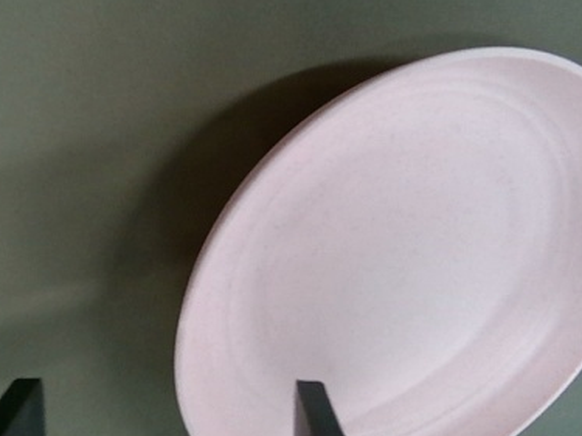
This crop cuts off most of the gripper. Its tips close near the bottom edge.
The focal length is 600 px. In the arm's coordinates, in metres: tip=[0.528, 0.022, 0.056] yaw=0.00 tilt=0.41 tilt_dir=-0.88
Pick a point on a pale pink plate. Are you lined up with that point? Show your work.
Pale pink plate: at (429, 253)
Spot straight below the gripper: (131, 310)
Error right in the image ≈ 0.122 m
Error up in the image ≈ 0.006 m
Image right, in the arm's axes = (cos(yaw), sin(yaw)) = (cos(0.00), sin(0.00)) = (1.000, 0.000)
Image up, in the arm's axes = (-sin(yaw), cos(yaw)) = (0.000, 1.000)
Move = error right × image right + error up × image up = 0.122 × (1.000, 0.000) + 0.006 × (0.000, 1.000) = (0.122, 0.006) m
Target = tip + move = (0.528, 0.022) + (0.122, 0.006) = (0.650, 0.028) m
Distance to move = √(0.122² + 0.006²) = 0.122 m
Lined up (within 0.02 m)? 0.122 ≥ 0.02, so no
